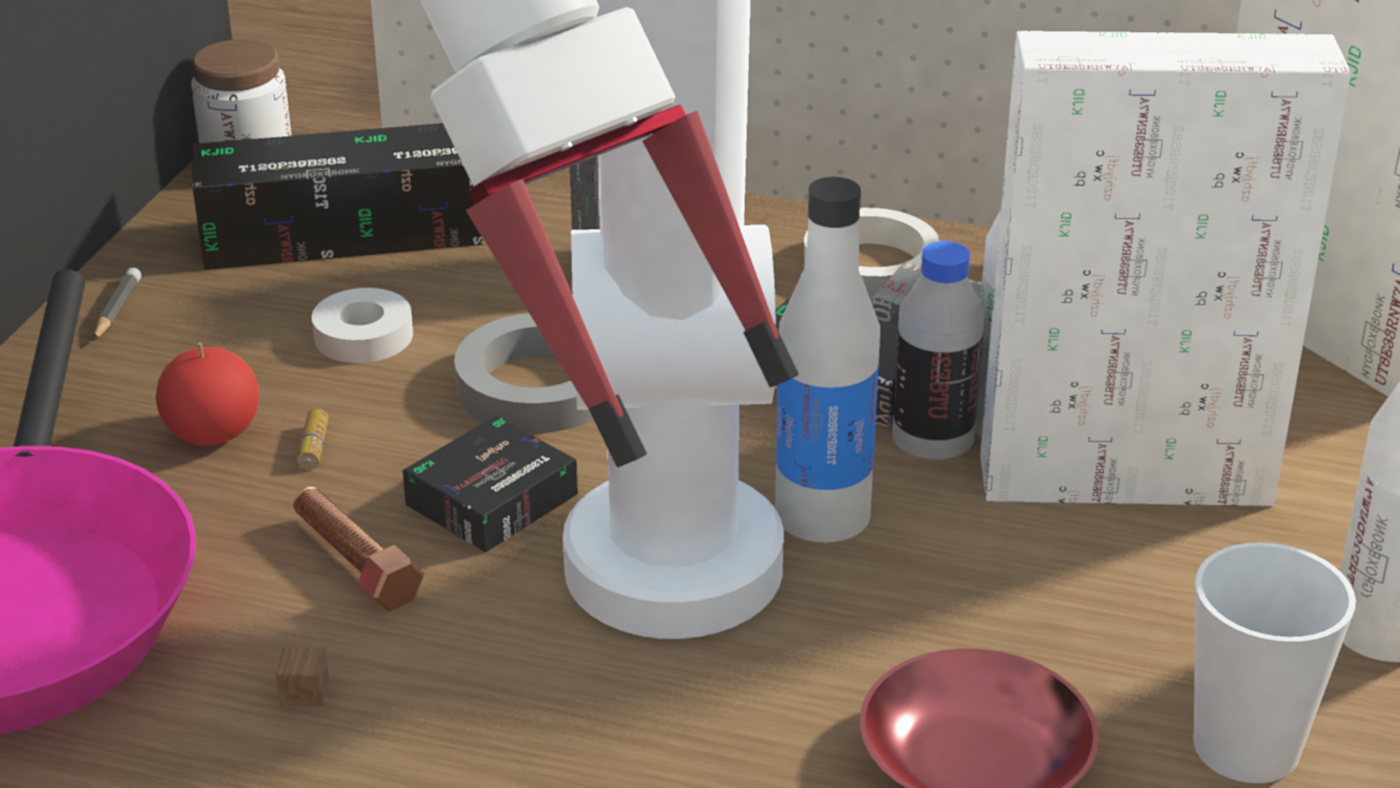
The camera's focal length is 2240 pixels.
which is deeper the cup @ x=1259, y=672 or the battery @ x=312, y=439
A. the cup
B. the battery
B
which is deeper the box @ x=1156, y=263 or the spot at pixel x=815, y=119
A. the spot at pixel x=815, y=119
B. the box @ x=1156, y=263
A
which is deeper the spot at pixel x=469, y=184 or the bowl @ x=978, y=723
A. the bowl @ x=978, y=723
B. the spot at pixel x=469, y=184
B
